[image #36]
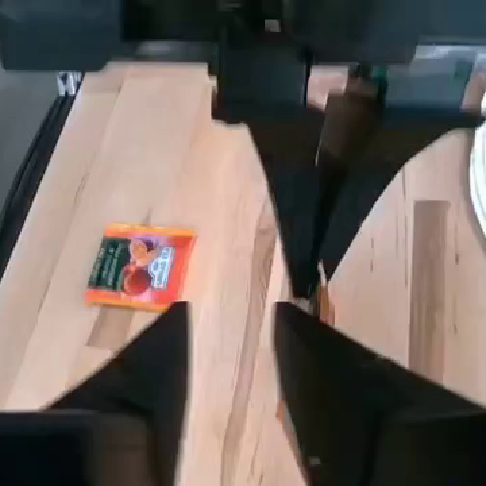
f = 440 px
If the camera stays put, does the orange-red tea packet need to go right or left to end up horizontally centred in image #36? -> right
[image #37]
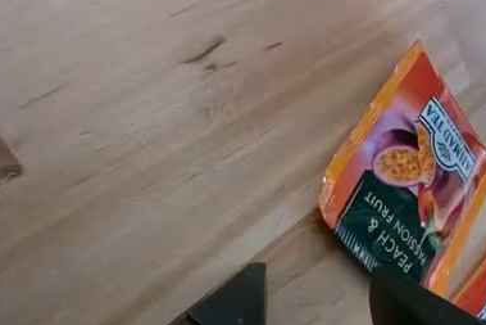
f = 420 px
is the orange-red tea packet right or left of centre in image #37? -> right
